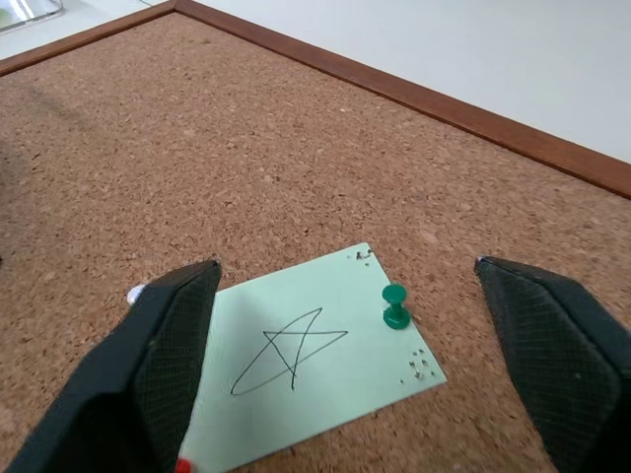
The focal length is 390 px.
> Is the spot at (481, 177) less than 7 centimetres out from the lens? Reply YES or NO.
NO
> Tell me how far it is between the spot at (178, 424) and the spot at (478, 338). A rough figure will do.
8 centimetres
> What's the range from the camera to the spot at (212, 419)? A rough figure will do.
10 centimetres
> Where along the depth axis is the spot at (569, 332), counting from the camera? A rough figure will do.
7 centimetres
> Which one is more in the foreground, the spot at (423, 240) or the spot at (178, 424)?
The spot at (178, 424)
